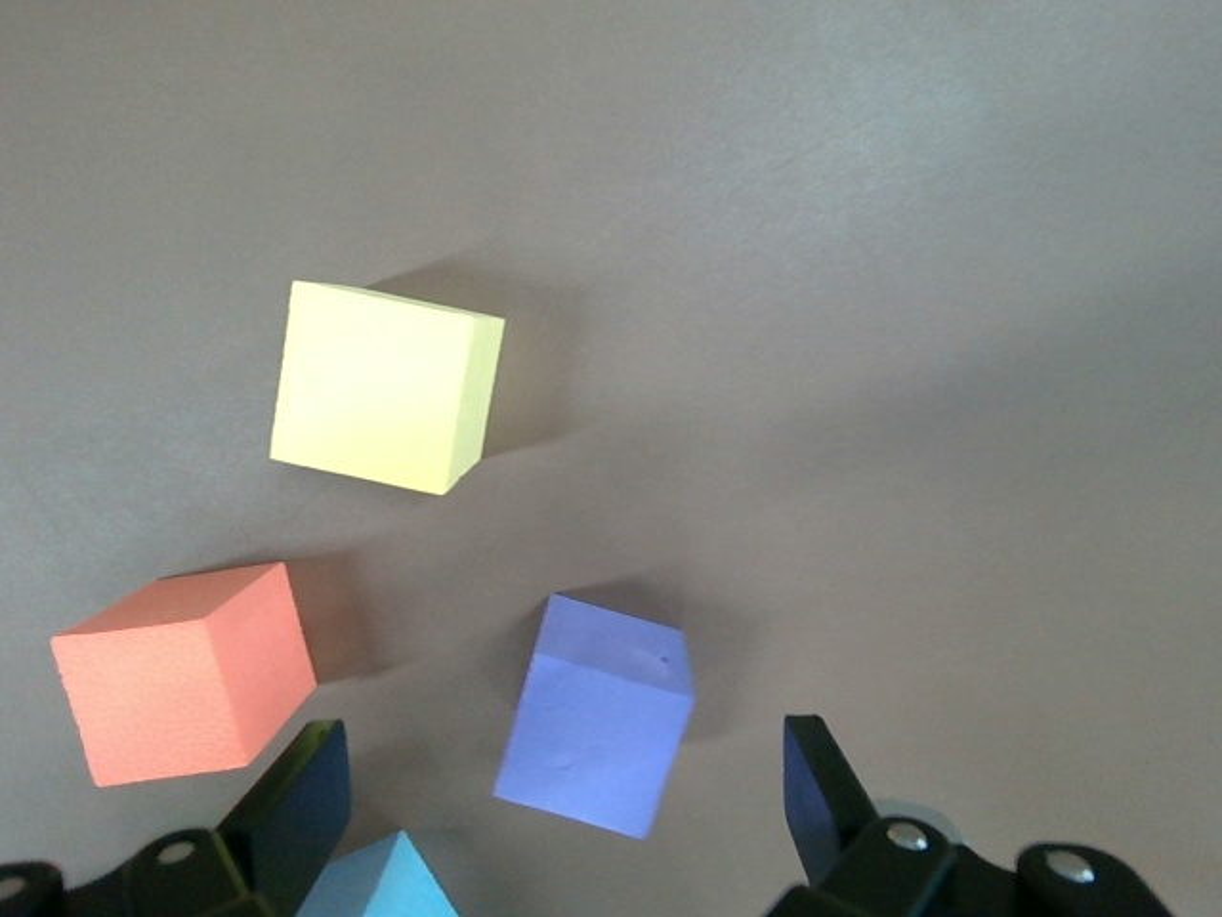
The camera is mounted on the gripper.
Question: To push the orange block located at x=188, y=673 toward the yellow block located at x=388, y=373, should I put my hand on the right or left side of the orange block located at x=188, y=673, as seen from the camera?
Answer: left

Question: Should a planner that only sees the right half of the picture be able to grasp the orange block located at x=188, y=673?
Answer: no

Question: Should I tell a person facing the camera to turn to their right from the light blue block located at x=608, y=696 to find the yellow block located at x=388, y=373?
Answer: yes

